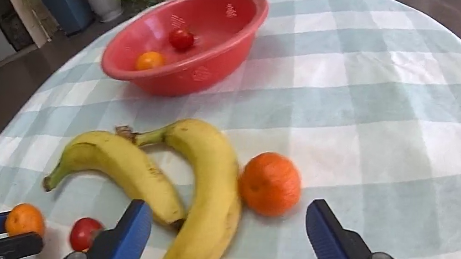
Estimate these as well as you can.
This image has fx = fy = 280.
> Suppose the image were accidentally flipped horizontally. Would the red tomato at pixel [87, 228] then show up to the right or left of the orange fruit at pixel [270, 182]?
Right.
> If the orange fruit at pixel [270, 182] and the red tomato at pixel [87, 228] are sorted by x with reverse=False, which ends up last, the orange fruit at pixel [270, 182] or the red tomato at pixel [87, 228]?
The orange fruit.
